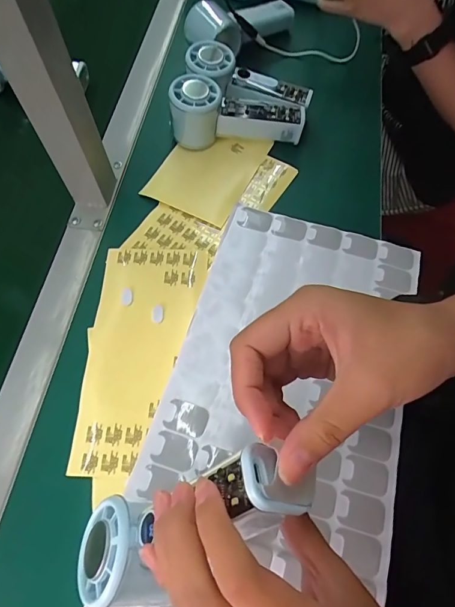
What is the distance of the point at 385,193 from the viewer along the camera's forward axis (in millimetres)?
719

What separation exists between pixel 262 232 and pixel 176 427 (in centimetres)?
20.9

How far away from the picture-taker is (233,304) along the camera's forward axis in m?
0.36

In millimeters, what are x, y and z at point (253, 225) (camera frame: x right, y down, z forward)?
(27, -80, 401)

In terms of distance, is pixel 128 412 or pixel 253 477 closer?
pixel 253 477

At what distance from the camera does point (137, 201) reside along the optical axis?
0.43m

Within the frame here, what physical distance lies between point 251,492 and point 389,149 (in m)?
0.72

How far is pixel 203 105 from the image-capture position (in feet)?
1.37

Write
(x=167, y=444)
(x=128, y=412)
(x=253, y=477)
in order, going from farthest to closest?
1. (x=128, y=412)
2. (x=167, y=444)
3. (x=253, y=477)

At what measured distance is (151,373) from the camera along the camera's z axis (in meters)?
0.36

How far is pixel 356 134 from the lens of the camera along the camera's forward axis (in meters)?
0.60

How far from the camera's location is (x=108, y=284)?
0.39m

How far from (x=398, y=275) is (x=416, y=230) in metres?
0.49

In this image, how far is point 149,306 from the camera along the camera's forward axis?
380 millimetres

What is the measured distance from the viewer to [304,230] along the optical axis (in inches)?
15.63

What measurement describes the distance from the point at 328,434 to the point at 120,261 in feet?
0.97

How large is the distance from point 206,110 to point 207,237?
138 millimetres

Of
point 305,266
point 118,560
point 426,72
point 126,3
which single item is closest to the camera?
point 118,560

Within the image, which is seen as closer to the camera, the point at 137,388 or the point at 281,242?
the point at 137,388

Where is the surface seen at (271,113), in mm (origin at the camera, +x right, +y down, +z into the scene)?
(50, -217, 443)

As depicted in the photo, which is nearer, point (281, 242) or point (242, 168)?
point (281, 242)

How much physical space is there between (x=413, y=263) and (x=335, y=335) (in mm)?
253

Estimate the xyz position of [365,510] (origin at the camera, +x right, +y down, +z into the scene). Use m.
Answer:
(0.104, 0.157, 0.287)
